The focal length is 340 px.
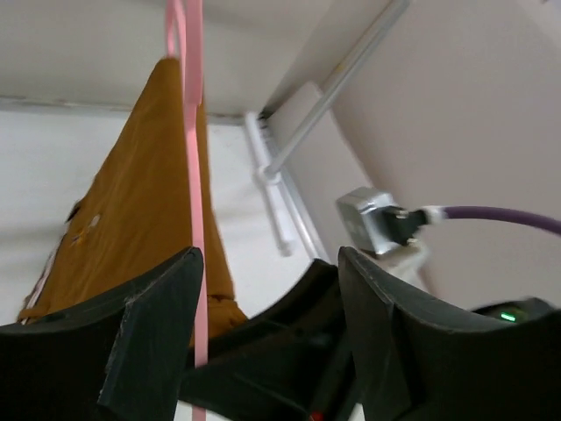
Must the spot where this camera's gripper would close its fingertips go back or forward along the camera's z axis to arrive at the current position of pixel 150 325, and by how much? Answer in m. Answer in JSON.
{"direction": "back", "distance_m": 0.059}

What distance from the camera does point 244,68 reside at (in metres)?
0.74

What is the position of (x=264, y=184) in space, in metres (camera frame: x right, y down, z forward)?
(-0.042, -0.070, 0.776)

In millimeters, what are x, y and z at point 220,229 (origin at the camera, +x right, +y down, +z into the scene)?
(-122, 27, 671)

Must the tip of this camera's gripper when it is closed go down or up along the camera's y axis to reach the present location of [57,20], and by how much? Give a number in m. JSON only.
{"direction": "up", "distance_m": 0.305}

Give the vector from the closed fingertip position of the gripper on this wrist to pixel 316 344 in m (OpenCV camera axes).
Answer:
(0.026, 0.061, 0.055)

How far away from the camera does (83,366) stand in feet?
0.20

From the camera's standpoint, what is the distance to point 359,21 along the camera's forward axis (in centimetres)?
78.4

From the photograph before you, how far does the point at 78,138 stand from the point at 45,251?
222 millimetres

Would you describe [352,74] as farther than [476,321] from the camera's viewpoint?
Yes

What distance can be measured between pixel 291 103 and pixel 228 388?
80.2 cm

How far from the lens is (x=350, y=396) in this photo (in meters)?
0.20

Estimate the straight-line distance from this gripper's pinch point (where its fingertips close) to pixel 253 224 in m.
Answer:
0.58

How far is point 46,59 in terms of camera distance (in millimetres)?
547

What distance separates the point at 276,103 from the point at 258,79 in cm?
13.3

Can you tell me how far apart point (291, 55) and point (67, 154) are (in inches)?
19.56

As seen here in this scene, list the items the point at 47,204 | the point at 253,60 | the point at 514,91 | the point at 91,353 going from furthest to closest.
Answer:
the point at 253,60 → the point at 514,91 → the point at 47,204 → the point at 91,353

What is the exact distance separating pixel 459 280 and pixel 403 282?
0.67m

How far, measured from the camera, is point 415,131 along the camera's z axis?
748 mm

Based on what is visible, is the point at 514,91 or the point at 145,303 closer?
the point at 145,303

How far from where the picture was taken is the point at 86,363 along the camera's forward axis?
2.42 inches

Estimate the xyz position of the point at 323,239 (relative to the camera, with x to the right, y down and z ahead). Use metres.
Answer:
(0.099, 0.059, 0.836)

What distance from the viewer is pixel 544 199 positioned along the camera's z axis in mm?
586

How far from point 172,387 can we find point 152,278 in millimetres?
35

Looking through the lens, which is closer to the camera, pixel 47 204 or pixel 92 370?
pixel 92 370

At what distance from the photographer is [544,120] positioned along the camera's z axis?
583 mm

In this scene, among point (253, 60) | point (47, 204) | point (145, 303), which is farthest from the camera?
point (253, 60)
